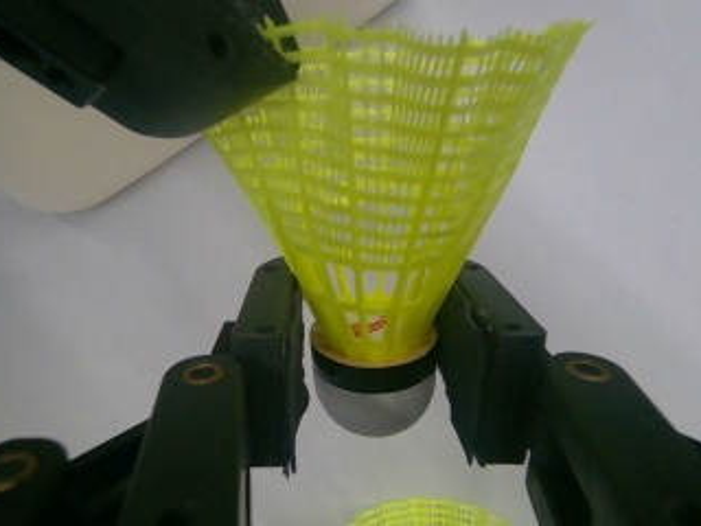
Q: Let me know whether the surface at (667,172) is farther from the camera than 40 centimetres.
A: No
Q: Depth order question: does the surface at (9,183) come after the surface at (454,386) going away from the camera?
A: Yes
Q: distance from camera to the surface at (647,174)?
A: The surface at (647,174) appears at a camera distance of 24.6 centimetres.
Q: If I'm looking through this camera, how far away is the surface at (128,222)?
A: The depth of the surface at (128,222) is 22.3 centimetres.
